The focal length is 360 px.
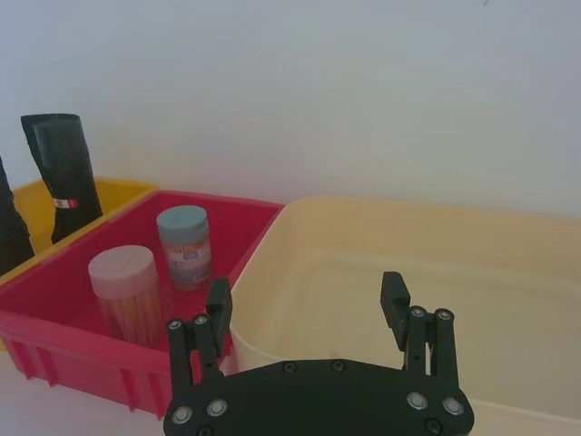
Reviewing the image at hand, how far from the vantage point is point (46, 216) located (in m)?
0.47

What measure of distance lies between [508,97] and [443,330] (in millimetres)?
290

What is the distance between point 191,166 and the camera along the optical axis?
1.566ft

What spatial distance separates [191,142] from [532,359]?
0.43 meters

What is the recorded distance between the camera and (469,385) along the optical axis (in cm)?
27.1

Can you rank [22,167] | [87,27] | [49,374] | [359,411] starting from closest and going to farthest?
[359,411]
[49,374]
[87,27]
[22,167]

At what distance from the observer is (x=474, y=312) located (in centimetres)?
33.7

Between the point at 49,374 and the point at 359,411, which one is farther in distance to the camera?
the point at 49,374

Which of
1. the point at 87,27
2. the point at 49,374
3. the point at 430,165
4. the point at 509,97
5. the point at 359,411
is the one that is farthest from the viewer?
the point at 87,27

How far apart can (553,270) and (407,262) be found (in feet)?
0.48

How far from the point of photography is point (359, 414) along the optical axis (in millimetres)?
100

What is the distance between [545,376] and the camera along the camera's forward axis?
278 mm

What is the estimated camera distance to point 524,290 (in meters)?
0.36

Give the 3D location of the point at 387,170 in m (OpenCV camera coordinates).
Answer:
(0.108, -0.054, 0.406)

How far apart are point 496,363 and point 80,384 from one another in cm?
32.6

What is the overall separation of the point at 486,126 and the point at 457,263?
14.8 centimetres

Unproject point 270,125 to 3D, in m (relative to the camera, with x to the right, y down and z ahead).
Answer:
(-0.026, -0.108, 0.422)

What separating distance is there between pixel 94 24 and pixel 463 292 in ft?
1.71

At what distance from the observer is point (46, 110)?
0.51 m

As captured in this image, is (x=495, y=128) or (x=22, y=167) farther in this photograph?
(x=22, y=167)

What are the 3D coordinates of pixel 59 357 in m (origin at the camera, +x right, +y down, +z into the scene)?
(-0.165, 0.100, 0.251)

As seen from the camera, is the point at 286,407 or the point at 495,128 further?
the point at 495,128

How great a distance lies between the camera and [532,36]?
1.011 feet
